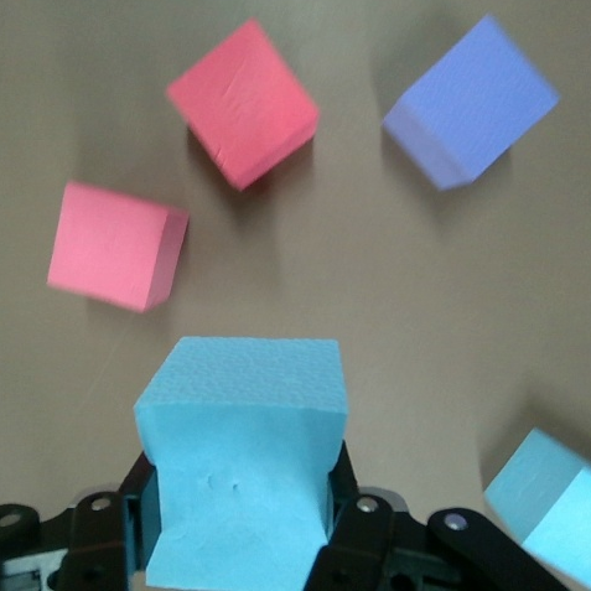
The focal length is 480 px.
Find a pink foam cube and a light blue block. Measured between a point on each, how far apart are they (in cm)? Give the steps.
Pink foam cube: pixel (249, 110), depth ~ 25.8 cm
Light blue block: pixel (483, 94), depth ~ 25.2 cm
Gap in the image plane ~ 12.4 cm
Depth gap = 25.8 - 25.2 = 0.6 cm
Total distance = sqrt(gap in the image plane**2 + depth gap**2) = sqrt(12.4**2 + 0.6**2) = 12.4 cm
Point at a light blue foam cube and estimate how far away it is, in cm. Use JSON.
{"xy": [571, 517], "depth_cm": 28.9}
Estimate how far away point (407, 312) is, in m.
0.332
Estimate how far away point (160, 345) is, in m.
0.341
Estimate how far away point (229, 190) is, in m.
0.323
